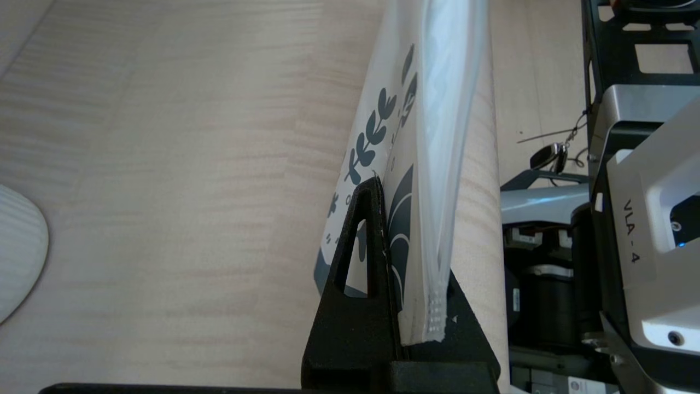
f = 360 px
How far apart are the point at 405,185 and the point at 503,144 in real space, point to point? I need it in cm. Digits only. 114.8
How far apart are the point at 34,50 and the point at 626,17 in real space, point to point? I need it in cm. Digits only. 62.8
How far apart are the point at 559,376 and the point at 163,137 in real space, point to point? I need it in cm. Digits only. 74.3
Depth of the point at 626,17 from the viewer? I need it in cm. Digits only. 44.4
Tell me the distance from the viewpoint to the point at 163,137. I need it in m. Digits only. 0.232
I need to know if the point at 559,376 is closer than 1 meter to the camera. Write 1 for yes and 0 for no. 1
